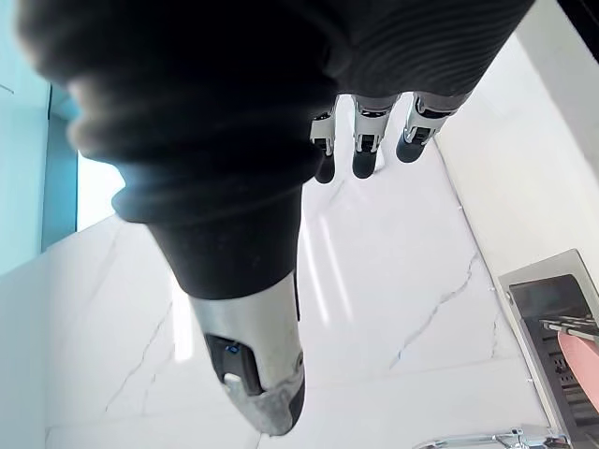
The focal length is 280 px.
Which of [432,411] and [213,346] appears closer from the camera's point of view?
[213,346]

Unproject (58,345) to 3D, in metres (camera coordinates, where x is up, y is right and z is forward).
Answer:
(-0.346, -0.742, 0.890)

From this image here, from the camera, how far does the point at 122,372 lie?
785 mm

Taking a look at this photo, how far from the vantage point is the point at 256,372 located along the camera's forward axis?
0.233 ft

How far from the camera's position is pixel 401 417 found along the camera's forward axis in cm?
52.0

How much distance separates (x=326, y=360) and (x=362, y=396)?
0.094 m

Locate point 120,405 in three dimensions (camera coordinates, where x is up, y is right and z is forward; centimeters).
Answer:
(-46.3, -47.2, 77.2)

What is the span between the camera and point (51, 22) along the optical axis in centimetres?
4.2

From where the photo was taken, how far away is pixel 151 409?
73.1 centimetres

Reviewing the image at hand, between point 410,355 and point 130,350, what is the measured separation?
72.2 cm

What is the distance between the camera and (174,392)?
71.0cm

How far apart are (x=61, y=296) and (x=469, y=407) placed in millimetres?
1142

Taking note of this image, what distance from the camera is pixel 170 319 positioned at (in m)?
0.747

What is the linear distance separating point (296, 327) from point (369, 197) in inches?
22.91

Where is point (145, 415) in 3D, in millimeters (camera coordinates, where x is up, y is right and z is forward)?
(-467, -383, 734)

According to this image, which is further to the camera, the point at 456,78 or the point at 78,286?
the point at 78,286

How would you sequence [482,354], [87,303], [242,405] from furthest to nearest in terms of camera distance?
[87,303]
[482,354]
[242,405]

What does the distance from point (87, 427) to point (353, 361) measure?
0.803 m

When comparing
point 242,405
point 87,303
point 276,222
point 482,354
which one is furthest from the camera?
point 87,303

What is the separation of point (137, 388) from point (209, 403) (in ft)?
0.799

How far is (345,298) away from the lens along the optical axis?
0.608 m

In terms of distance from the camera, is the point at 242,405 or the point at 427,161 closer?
the point at 242,405

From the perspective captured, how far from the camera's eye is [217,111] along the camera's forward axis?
1.77 inches
